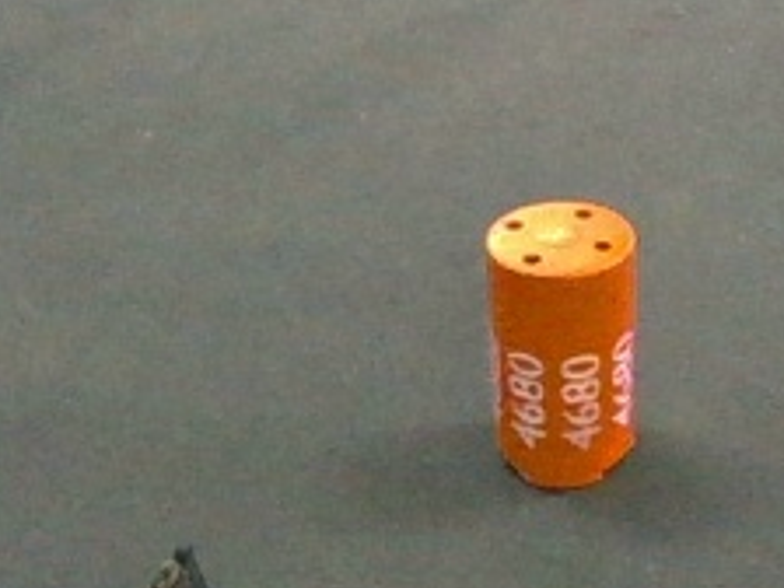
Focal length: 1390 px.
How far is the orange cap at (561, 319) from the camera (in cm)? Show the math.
Real span ~ 9.1 cm
Edge pixels: (561, 201), (561, 488)
Apparent span = 488 - 201 = 287 px
Distance from the camera = focal length * real span / apparent span = 1390 * 9.1 / 287 = 44.1 cm
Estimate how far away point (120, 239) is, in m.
0.59
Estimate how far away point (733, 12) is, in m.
0.84
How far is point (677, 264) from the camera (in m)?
0.57
